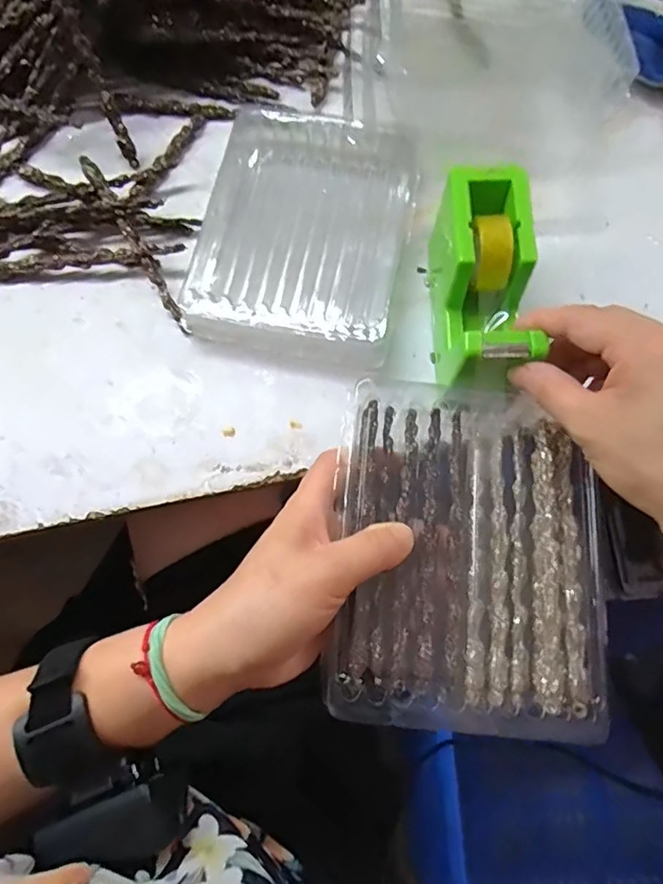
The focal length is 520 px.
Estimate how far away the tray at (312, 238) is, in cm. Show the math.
Endpoints: (329, 117), (279, 355)
Real size ≈ 17.5 cm
Size in pixels = √((329 - 279)² + (355 - 117)²) = 243 px
Distance from the camera = focal length × real size / size in pixels = 520 × 17.5 / 243 = 37.4 cm
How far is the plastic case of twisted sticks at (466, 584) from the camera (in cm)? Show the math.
Endpoints: (471, 390), (469, 733)
Real size ≈ 18.9 cm
Size in pixels = √((471 - 469)² + (733 - 390)²) = 343 px
Distance from the camera = focal length × real size / size in pixels = 520 × 18.9 / 343 = 28.7 cm
